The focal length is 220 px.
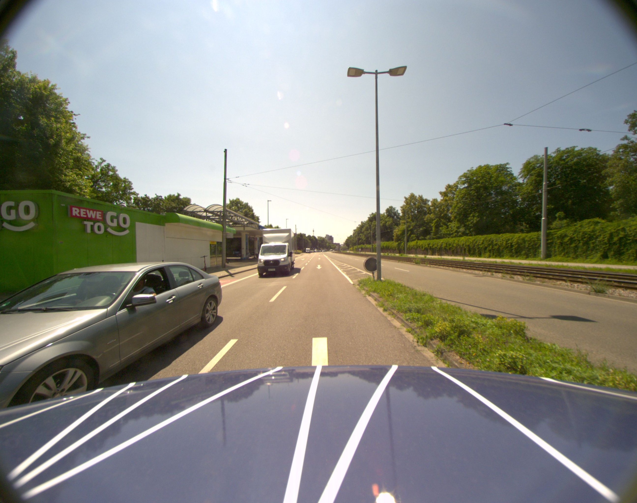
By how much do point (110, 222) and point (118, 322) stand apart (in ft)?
35.1

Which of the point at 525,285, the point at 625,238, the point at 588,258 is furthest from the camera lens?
the point at 588,258

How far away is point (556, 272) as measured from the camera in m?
14.4

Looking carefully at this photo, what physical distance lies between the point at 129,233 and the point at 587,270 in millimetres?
26330

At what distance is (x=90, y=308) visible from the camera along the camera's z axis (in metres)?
3.48

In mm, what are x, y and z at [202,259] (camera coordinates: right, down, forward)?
(-9842, 467, 18838)

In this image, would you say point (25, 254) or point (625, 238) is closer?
point (25, 254)

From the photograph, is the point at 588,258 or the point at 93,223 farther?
the point at 588,258

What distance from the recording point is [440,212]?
160 feet

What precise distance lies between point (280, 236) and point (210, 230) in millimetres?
7903

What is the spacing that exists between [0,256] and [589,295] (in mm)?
20150

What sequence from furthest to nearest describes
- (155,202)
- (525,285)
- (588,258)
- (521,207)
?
1. (155,202)
2. (521,207)
3. (588,258)
4. (525,285)

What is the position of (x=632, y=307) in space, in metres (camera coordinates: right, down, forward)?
(8.37, 1.42, 6.00)

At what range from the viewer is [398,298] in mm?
6200

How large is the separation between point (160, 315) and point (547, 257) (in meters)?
29.3

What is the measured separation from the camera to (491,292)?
831cm

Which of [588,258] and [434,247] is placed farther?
[434,247]

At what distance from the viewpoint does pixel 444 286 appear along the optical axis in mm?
9643

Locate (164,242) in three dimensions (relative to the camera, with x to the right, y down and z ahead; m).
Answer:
(-9.64, -0.70, 13.84)

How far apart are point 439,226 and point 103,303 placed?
161 ft

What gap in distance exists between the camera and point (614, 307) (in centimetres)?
608

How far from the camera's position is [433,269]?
1741 cm

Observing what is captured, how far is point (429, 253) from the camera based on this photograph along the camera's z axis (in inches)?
1676
